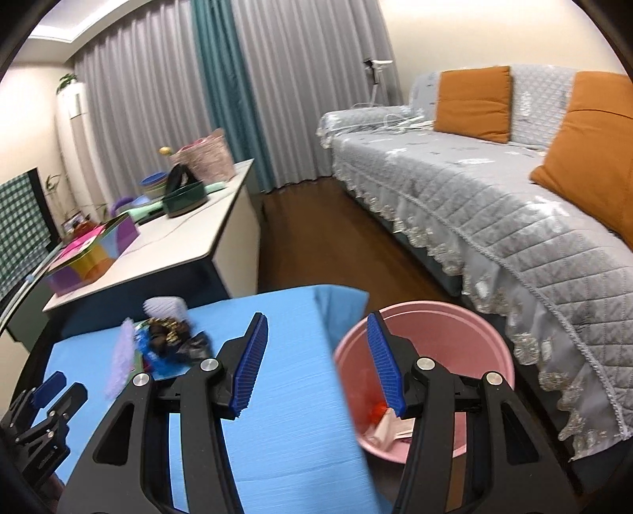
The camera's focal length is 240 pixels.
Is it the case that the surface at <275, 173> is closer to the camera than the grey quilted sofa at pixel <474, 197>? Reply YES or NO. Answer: NO.
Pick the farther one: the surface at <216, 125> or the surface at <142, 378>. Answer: The surface at <216, 125>.
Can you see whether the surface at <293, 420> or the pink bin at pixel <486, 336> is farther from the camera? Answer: The pink bin at pixel <486, 336>.
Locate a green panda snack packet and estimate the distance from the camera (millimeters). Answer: The camera can't see the green panda snack packet from here.
